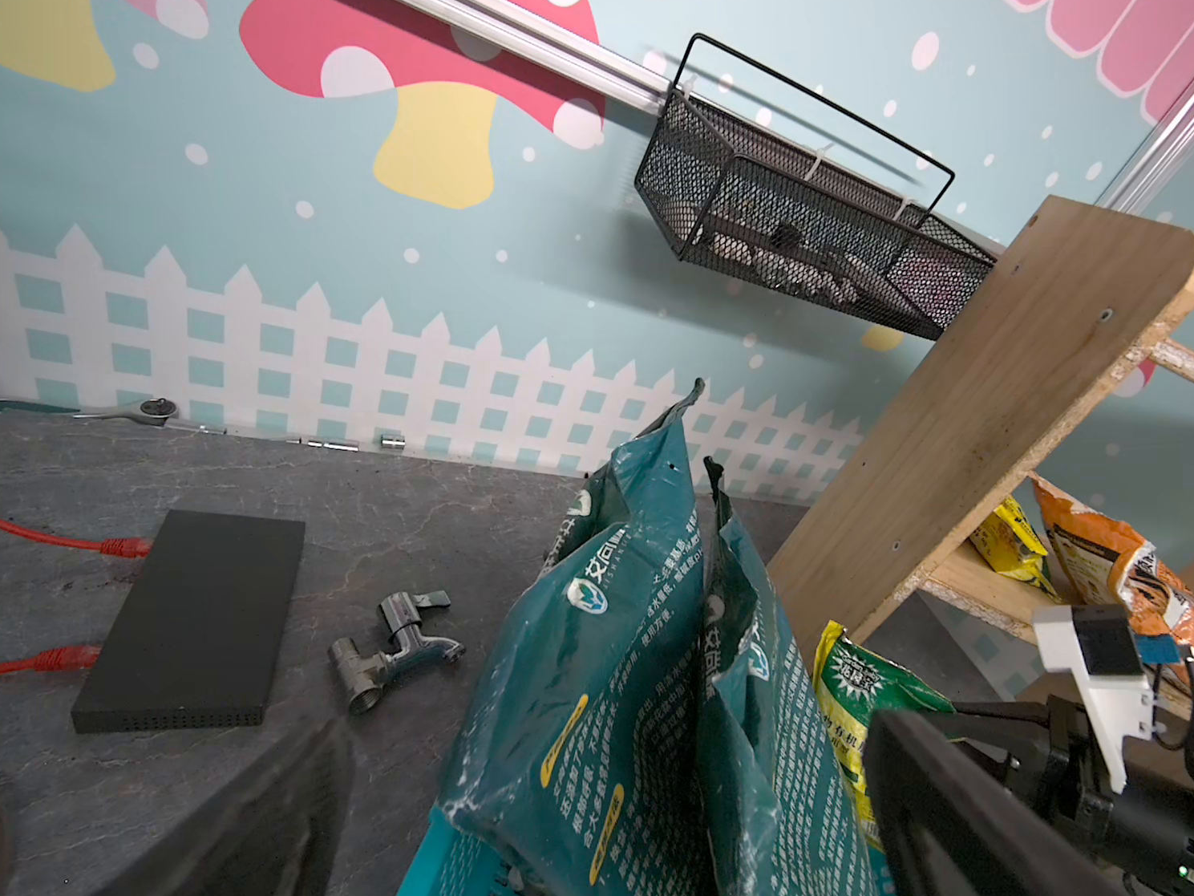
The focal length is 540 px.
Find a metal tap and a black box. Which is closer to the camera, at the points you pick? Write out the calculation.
Metal tap: pixel (394, 646), depth ≈ 44.1 cm
Black box: pixel (188, 618), depth ≈ 38.2 cm
Depths: 38.2 < 44.1
Answer: black box
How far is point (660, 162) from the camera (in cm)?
50.0
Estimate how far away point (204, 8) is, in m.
0.395
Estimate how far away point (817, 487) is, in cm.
95.4
